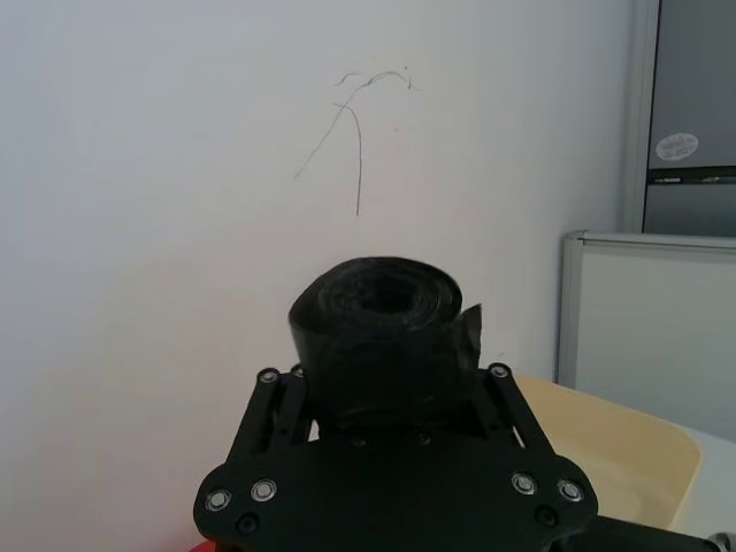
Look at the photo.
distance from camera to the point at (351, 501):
10.4 centimetres.
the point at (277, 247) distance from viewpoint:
39.6 centimetres.
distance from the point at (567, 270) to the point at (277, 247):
62.7 centimetres.
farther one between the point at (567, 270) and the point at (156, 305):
The point at (567, 270).
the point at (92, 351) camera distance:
30.5 centimetres.
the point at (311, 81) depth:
38.7 centimetres.
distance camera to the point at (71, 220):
28.3 centimetres.
